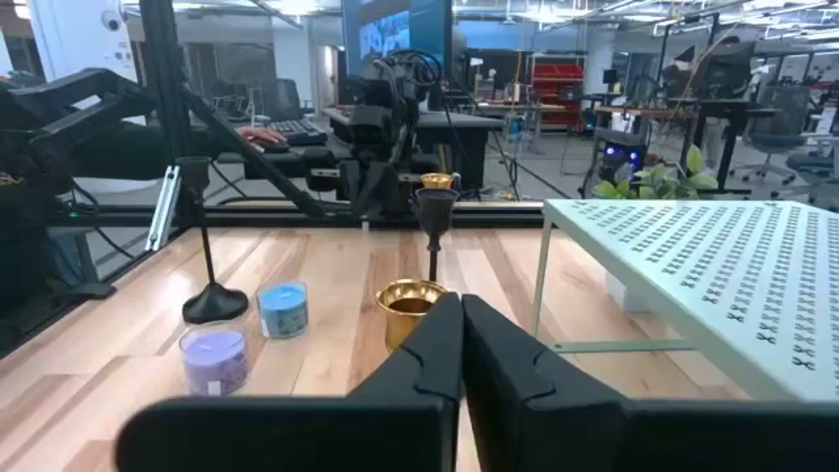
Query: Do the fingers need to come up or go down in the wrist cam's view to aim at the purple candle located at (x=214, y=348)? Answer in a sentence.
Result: The gripper should go down.
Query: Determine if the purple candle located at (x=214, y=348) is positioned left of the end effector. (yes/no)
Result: yes
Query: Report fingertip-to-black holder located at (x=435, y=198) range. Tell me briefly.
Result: About 200 mm from the black holder located at (x=435, y=198).
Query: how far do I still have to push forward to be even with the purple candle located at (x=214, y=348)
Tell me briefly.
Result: About 200 mm along the axis.
